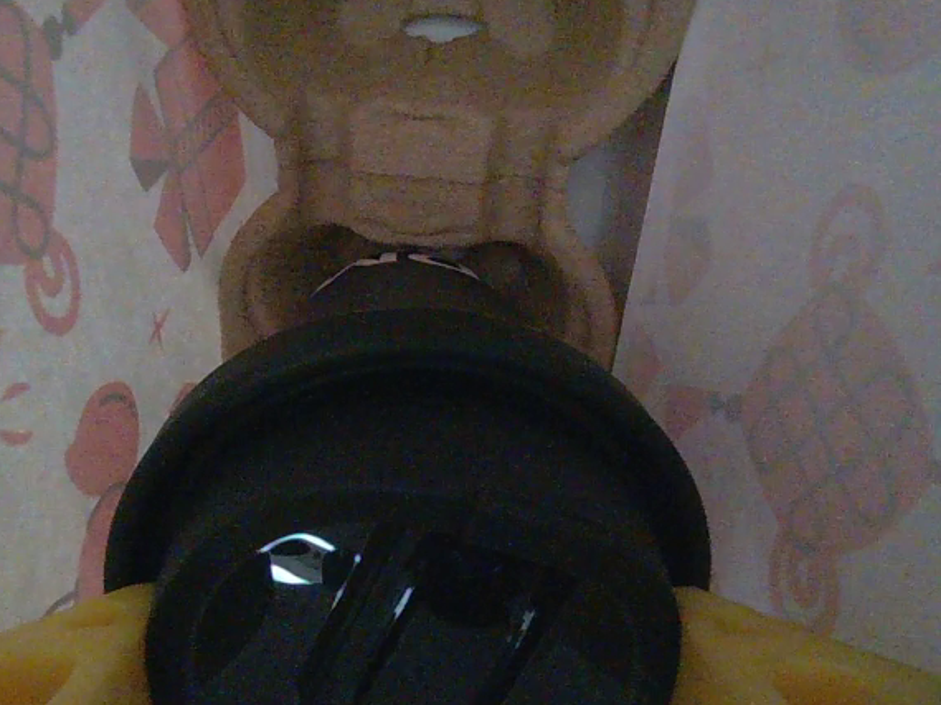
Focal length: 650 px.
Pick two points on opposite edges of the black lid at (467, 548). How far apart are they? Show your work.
Real size ≈ 8.1 cm
Edge pixels: (109, 550), (707, 547)
Size in the image = √((707 − 109)² + (550 − 547)²) = 598 px
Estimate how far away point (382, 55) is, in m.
0.163
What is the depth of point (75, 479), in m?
0.115
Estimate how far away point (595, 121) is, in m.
0.146
